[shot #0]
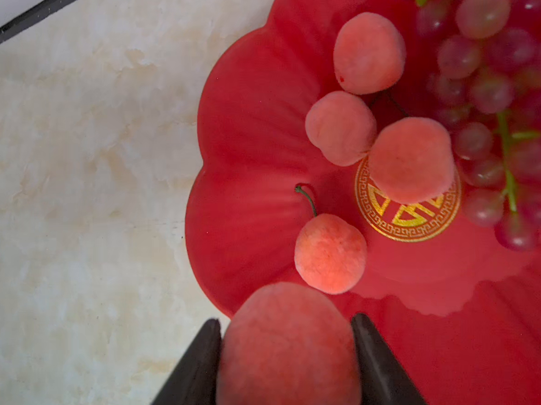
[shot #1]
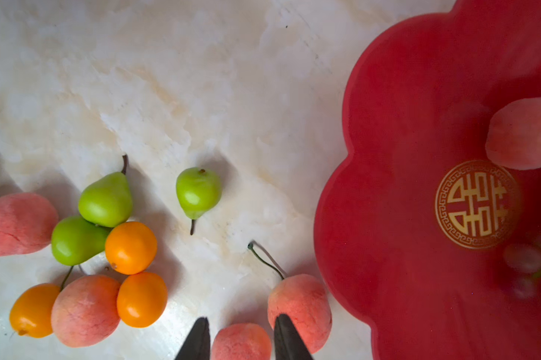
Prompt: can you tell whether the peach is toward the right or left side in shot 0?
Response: right

